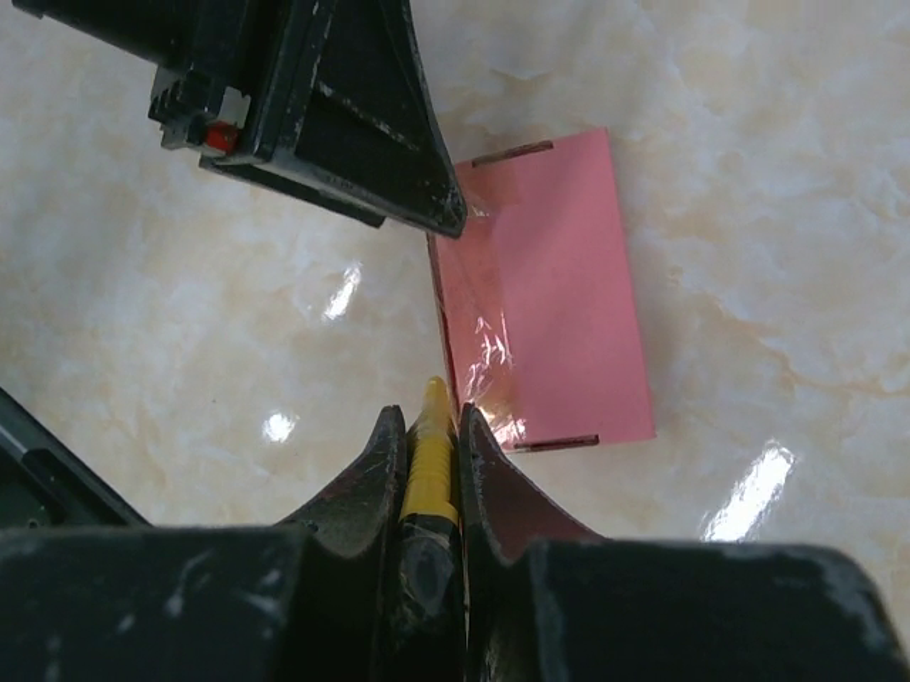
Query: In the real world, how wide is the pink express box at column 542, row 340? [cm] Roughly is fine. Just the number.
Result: 8
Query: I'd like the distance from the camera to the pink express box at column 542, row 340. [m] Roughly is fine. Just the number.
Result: 0.23
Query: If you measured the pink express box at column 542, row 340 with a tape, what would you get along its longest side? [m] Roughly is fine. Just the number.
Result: 0.13
